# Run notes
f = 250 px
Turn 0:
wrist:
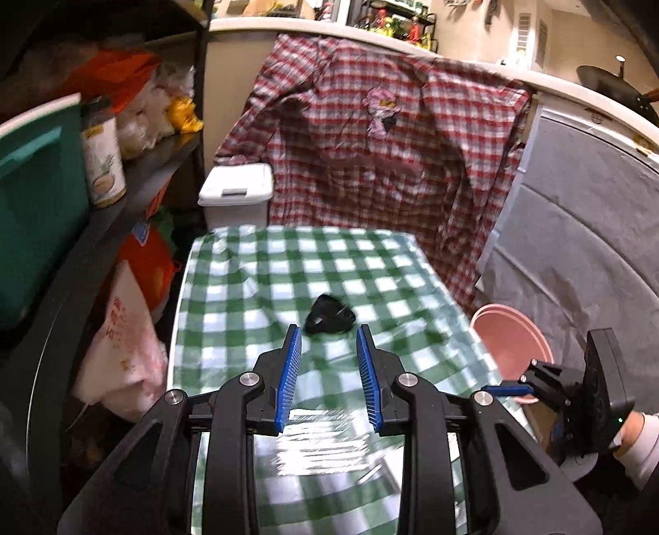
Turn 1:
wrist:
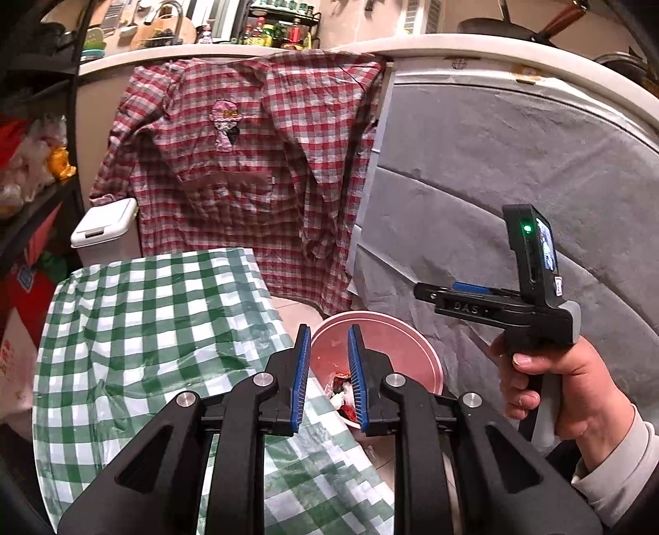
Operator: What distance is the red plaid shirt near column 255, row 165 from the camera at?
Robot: about 636 mm
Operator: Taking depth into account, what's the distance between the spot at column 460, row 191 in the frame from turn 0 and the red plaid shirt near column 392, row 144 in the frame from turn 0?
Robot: about 238 mm
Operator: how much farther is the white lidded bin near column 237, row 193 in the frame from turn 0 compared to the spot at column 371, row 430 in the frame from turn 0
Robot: about 332 mm
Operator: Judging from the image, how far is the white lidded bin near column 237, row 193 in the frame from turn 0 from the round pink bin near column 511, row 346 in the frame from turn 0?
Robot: about 782 mm
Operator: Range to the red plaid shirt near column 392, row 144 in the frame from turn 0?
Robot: about 662 mm
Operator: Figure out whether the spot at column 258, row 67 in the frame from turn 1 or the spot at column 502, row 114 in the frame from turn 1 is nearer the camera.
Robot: the spot at column 502, row 114 in the frame from turn 1
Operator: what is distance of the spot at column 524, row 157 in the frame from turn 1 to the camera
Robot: about 248 mm
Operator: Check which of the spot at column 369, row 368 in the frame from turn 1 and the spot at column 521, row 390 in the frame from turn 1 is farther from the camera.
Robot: the spot at column 521, row 390 in the frame from turn 1
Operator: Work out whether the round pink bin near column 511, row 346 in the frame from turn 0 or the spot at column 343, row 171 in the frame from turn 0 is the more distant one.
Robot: the spot at column 343, row 171 in the frame from turn 0
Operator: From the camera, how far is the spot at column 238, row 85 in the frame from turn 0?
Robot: about 562 mm
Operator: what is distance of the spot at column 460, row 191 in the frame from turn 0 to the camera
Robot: about 597 mm
